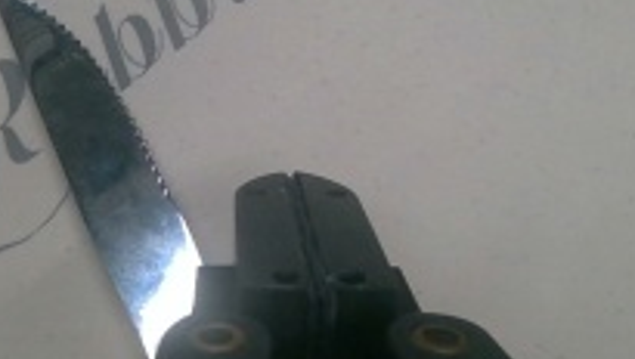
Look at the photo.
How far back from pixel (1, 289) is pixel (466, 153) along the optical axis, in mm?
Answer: 26
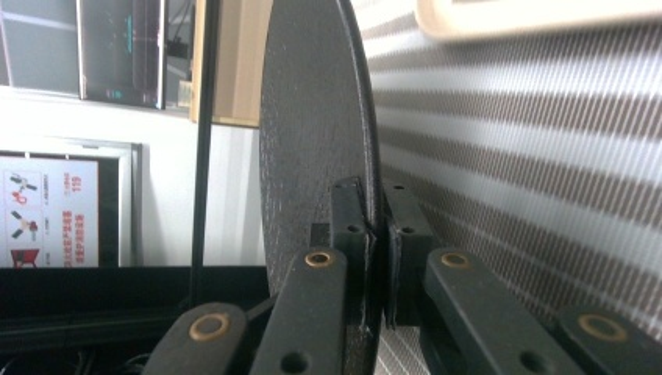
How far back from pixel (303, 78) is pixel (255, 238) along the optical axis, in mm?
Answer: 1347
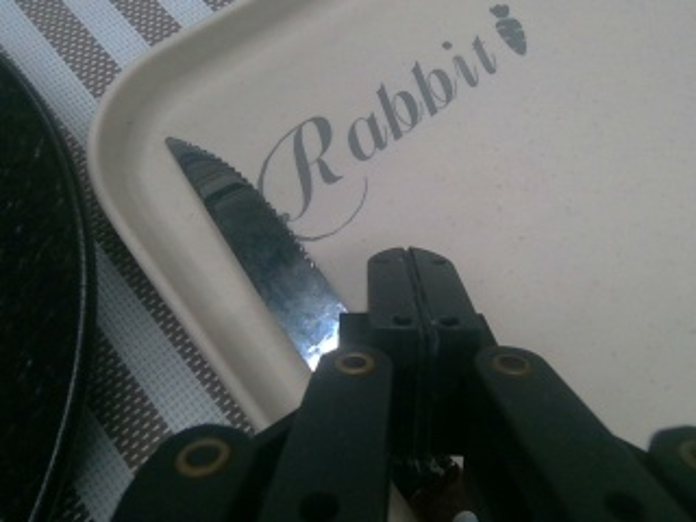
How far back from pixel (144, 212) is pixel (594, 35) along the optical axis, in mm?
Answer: 25
